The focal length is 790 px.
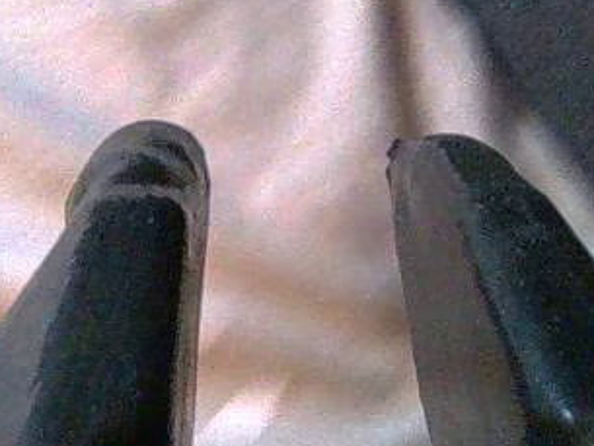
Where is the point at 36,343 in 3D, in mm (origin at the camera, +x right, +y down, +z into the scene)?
(-21, 9, 62)

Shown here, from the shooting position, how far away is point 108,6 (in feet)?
0.56

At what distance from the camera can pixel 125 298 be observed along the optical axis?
0.06m

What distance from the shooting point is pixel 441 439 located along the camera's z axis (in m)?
0.08

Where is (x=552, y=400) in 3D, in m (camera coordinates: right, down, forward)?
(0.019, 0.013, 0.060)

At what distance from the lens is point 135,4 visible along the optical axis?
6.80 inches

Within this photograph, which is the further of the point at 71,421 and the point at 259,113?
the point at 259,113

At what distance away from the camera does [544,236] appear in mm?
70

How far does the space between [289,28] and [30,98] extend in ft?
0.22

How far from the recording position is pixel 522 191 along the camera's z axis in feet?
0.25

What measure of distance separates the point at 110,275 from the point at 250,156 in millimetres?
98

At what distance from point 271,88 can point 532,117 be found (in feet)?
0.23

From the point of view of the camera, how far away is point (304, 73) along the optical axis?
180mm

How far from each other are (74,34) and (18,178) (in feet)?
0.13

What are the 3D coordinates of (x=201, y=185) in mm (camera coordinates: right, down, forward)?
(-11, -4, 87)

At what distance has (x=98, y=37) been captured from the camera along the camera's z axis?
6.45 inches

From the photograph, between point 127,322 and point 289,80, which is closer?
point 127,322

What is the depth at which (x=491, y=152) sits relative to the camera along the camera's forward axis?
8.5 cm

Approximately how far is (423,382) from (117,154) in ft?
0.14

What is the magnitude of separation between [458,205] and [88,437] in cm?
4.1
